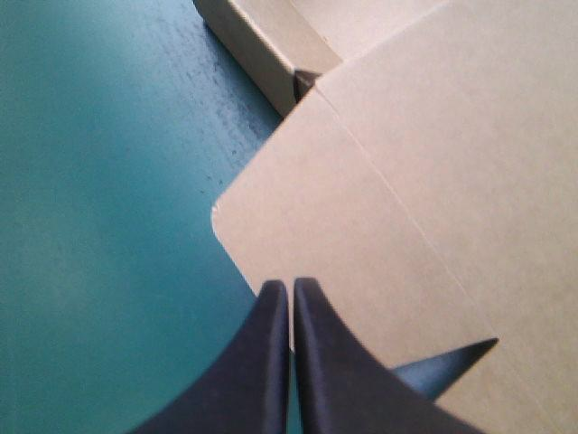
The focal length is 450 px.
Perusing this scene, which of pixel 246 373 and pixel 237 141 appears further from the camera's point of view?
pixel 237 141

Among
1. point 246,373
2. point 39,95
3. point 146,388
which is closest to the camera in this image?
point 246,373

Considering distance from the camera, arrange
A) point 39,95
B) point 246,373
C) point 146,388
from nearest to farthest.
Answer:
point 246,373
point 146,388
point 39,95

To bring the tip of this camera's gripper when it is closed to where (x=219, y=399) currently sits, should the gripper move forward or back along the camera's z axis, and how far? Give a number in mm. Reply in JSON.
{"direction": "back", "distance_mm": 53}

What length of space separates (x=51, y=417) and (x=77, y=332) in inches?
2.07

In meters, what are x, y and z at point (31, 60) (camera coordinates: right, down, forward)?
(-0.234, -0.124, 0.416)

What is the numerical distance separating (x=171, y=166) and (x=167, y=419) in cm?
30.8

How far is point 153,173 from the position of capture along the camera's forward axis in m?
0.355

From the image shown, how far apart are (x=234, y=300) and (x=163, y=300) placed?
50mm

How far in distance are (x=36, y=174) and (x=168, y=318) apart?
168mm

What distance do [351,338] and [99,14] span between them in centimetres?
44.3

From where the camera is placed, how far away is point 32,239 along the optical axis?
13.46 inches

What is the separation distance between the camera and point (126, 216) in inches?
13.44

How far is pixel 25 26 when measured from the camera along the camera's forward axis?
43.5cm

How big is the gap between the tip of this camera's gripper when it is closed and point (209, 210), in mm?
226

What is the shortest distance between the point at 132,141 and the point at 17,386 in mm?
192

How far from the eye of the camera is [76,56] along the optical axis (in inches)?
16.24

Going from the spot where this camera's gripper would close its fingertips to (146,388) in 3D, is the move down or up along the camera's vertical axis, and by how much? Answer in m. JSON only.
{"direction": "down", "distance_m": 0.093}

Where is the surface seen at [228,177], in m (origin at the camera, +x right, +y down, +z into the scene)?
(-0.044, -0.013, 0.348)

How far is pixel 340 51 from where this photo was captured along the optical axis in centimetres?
38.2

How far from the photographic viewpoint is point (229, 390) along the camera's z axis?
0.069 meters

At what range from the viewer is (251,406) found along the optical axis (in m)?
0.064

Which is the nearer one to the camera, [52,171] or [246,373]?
[246,373]

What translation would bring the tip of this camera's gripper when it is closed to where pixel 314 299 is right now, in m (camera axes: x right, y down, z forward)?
(0.005, -0.007, -0.016)

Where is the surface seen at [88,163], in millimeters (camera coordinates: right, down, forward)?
(-160, -26, 364)

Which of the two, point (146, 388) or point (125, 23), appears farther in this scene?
point (125, 23)

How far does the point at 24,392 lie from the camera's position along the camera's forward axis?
295 mm
